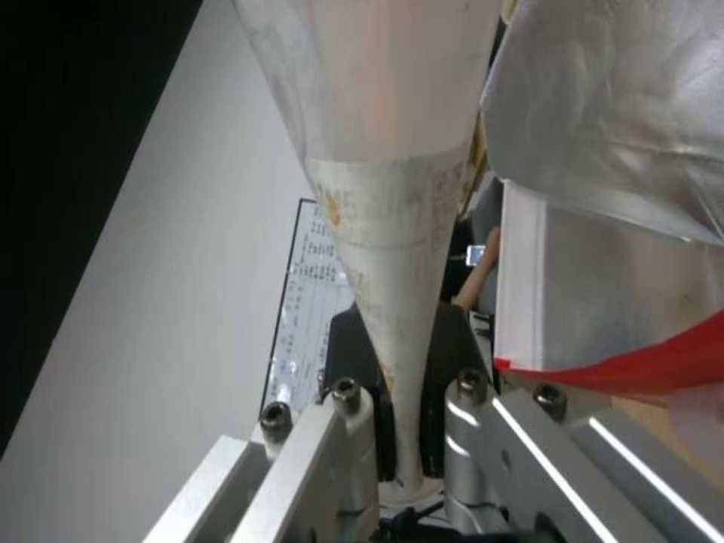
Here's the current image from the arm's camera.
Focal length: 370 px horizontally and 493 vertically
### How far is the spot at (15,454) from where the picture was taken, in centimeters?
231.1 cm.

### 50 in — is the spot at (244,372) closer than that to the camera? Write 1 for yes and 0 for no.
0

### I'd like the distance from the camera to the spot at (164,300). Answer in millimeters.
2578 mm.

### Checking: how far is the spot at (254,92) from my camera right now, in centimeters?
313.8 cm.

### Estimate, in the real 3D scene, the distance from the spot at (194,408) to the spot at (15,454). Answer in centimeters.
115.8 cm.

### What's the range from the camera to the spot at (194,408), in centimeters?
234.5 cm.

